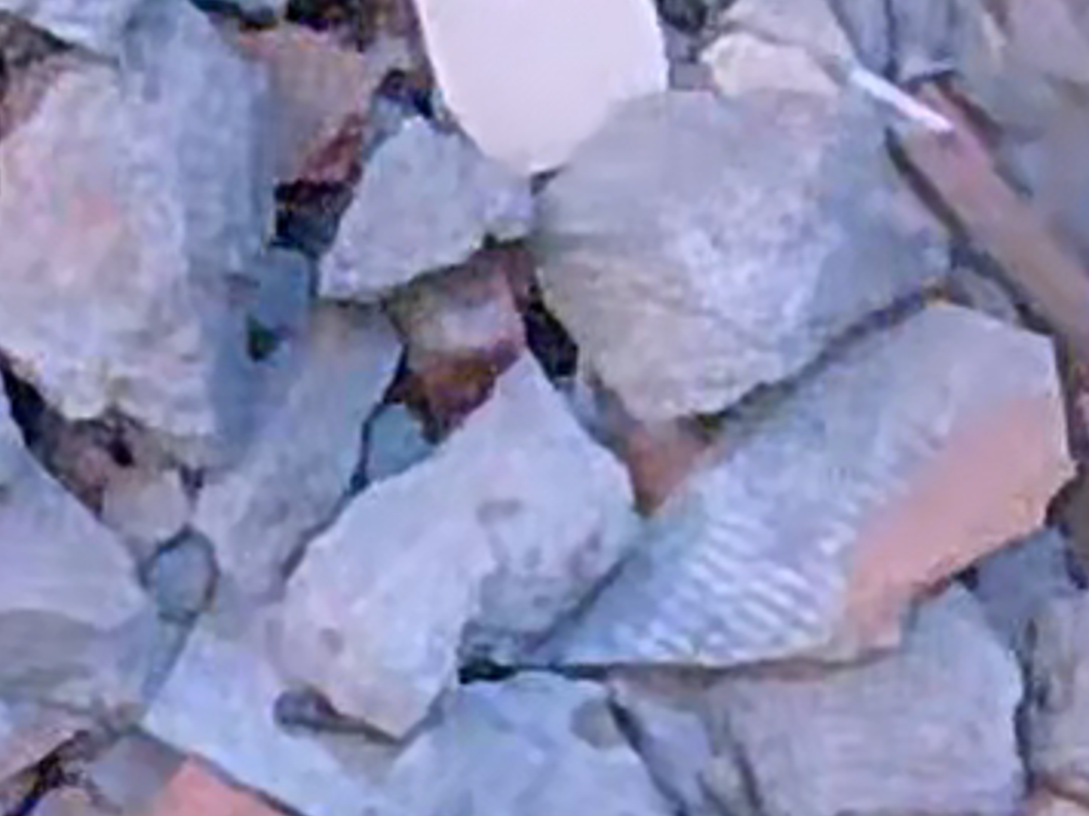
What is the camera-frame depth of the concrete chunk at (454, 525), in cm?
45.3
